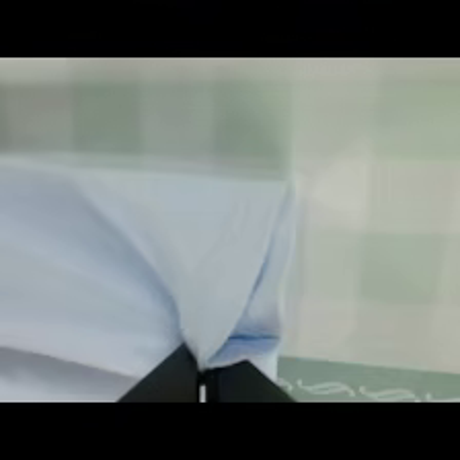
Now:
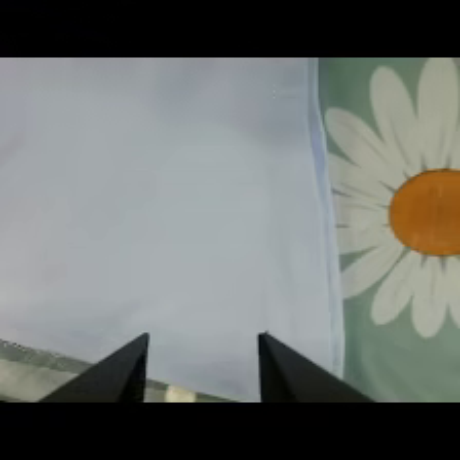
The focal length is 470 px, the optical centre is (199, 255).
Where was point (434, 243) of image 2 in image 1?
out of view
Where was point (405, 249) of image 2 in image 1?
out of view
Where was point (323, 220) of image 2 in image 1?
out of view
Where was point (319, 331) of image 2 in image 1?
out of view
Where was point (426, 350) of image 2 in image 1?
out of view
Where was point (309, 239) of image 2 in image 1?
out of view
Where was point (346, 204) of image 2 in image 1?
out of view
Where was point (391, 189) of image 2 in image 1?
out of view
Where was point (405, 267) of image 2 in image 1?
out of view
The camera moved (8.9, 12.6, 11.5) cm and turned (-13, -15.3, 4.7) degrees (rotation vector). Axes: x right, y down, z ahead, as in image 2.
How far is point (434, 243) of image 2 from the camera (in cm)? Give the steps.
In image 1: out of view, so can't triangulate
Depth: about 20.8 cm
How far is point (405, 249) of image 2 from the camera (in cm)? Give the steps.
In image 1: out of view, so can't triangulate
Depth: about 21.5 cm
